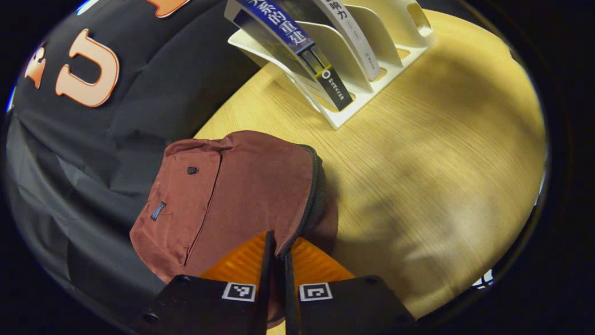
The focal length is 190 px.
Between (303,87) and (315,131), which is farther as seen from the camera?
(315,131)

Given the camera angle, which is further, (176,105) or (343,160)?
(176,105)

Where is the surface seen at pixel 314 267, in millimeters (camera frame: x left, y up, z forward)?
(-12, -67, 94)

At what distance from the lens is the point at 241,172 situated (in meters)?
0.213

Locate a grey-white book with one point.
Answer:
(342, 25)

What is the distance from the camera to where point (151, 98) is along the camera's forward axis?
0.399 meters

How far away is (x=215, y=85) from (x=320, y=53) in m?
0.455

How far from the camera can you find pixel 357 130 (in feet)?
0.760

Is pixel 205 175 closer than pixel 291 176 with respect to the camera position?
No

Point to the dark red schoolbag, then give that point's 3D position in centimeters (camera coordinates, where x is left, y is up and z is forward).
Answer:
(228,190), at (8.3, -3.3, 20.9)

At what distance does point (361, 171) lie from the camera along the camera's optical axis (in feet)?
0.672

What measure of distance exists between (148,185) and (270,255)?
0.633 m

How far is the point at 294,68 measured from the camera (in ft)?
0.786

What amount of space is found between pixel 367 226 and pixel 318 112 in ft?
0.688

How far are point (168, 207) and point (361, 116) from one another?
0.354 meters

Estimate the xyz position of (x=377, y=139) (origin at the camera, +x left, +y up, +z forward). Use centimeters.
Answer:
(-10.0, 3.8, 21.0)

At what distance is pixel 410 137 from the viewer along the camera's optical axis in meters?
0.185

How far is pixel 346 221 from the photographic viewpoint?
18.7 centimetres

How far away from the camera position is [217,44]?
38.9 cm

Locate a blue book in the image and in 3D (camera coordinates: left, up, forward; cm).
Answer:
(280,36), at (1.3, 16.2, 15.1)

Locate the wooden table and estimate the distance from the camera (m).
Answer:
[422,150], 0.170 m

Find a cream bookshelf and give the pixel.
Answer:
(394, 13)
